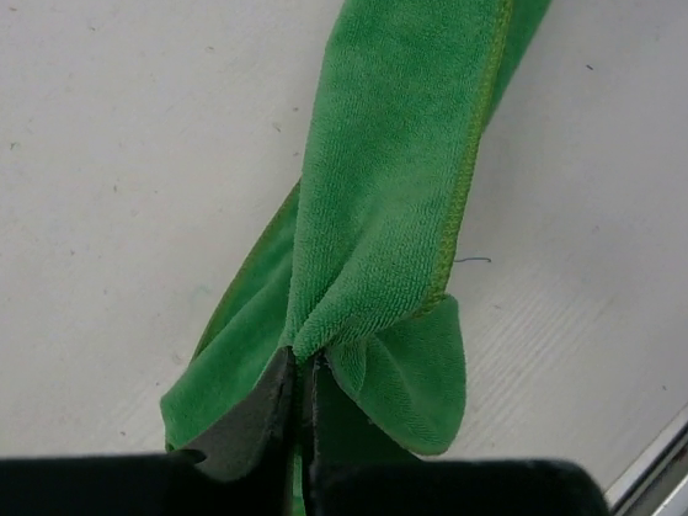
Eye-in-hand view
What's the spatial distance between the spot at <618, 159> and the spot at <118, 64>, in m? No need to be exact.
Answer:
My estimate is 0.30 m.
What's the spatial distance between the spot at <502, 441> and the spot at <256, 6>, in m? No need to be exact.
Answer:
My estimate is 0.29 m.
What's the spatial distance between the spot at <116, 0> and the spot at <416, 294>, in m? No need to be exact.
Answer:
My estimate is 0.28 m.
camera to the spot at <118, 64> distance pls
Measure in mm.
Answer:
Maybe 291 mm.
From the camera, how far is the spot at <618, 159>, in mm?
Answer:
278 mm.
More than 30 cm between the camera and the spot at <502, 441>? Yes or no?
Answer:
No.
